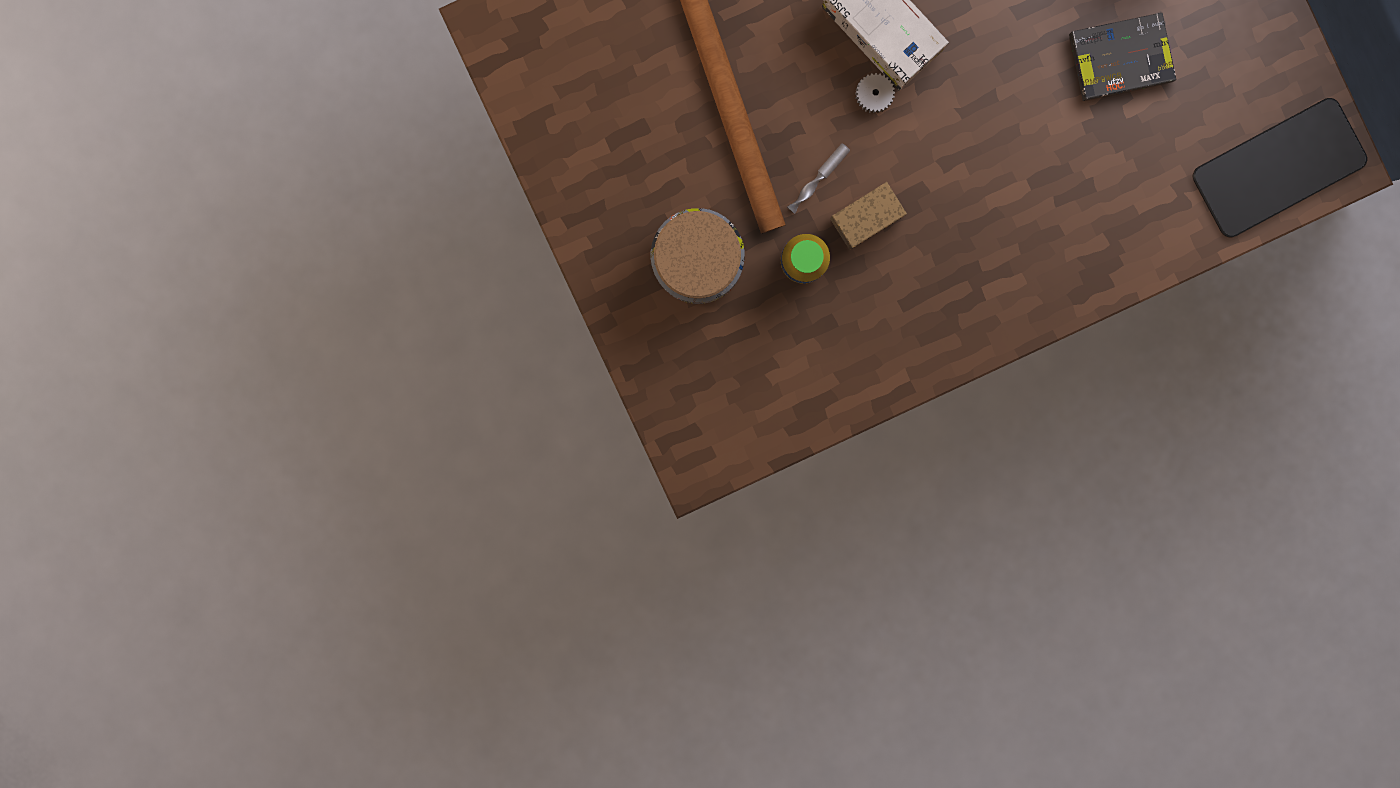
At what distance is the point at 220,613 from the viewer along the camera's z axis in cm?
349.8

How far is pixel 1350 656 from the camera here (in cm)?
349.2

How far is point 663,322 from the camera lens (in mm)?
2859

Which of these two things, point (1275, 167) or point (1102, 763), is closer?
point (1275, 167)

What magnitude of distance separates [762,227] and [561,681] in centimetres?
85.6

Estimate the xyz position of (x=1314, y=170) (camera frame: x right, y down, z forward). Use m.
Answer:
(0.588, -0.214, 2.845)

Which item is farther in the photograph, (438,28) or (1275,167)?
(438,28)

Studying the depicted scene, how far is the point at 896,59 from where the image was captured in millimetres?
2769

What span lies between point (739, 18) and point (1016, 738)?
1.052 m

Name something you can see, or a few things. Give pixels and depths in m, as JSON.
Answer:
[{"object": "box", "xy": [868, 215], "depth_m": 2.801}, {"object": "bottle", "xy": [805, 258], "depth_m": 2.743}]

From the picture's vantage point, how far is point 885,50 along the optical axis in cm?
276.9

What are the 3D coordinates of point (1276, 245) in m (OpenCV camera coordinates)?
(0.676, -0.174, 3.487)

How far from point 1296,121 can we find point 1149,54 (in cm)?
15.7

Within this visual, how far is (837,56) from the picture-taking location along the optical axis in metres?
2.855

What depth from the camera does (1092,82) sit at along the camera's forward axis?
111.31 inches

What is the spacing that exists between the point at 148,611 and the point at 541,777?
502mm

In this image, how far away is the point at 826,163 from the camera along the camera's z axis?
2846mm
